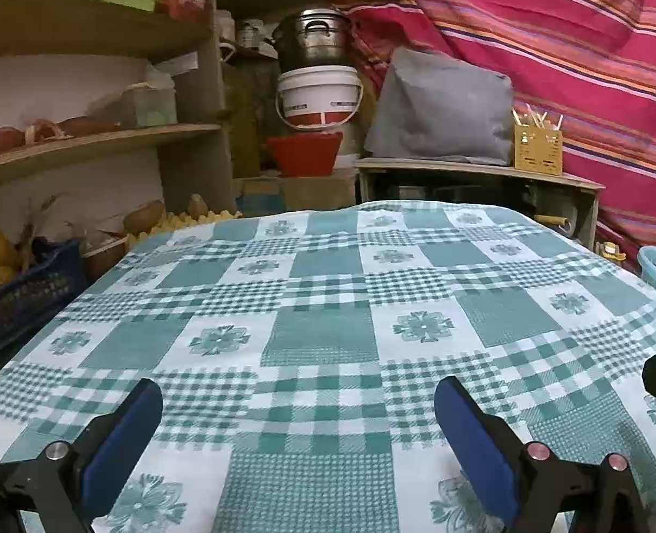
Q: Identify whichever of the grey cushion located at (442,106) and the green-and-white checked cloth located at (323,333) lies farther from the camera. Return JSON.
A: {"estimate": "grey cushion"}
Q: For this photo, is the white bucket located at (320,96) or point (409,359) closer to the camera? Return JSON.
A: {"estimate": "point (409,359)"}
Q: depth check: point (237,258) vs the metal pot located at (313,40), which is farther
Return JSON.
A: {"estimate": "metal pot located at (313,40)"}
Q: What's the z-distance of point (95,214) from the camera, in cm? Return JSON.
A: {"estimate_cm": 71}
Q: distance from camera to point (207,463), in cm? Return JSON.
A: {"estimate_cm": 14}
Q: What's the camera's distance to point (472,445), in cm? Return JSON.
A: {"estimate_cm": 8}
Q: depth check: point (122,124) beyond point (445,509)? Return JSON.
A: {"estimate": true}
